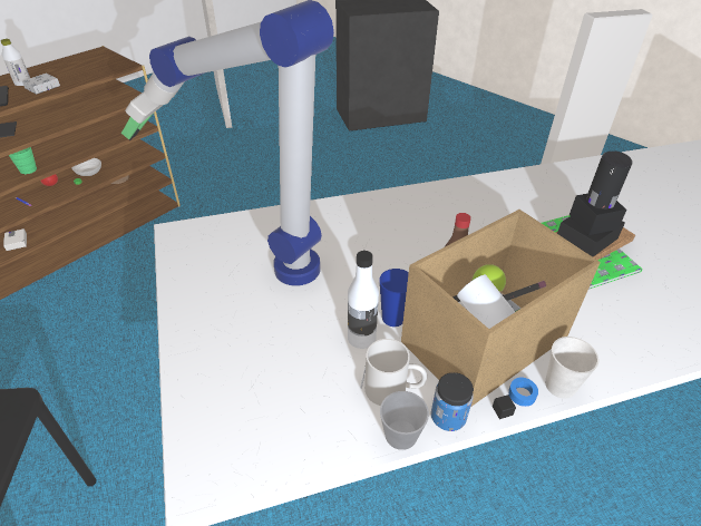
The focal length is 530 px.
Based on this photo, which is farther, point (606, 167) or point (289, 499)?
point (606, 167)

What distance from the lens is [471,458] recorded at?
1.701 m

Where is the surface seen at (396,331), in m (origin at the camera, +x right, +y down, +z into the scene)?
(0.099, 0.147, 1.137)

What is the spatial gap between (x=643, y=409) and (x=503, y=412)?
1.172 metres

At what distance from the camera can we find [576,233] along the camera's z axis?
1.259m

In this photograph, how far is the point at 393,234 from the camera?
1376 mm

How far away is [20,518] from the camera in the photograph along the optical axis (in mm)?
1578

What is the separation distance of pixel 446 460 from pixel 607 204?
0.957 metres

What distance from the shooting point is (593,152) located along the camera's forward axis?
2.063 m

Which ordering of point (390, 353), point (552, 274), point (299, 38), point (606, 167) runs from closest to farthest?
point (299, 38), point (390, 353), point (552, 274), point (606, 167)

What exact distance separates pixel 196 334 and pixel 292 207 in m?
0.332

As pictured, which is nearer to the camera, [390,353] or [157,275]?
[390,353]

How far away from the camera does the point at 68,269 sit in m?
2.341

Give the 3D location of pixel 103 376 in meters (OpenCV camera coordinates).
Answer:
(-0.873, 0.401, 1.938)

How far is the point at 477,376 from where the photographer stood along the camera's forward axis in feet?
3.039

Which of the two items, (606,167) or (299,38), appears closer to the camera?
(299,38)

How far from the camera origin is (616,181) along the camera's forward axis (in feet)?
3.810

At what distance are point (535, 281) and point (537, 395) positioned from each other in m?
0.253

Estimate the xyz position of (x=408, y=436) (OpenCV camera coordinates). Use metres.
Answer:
(0.098, 0.289, 0.886)

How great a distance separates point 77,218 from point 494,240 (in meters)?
1.933

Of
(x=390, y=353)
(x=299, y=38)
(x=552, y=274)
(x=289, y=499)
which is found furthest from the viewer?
(x=552, y=274)

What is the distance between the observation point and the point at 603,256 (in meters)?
1.299

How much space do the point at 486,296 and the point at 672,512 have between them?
1.192 meters
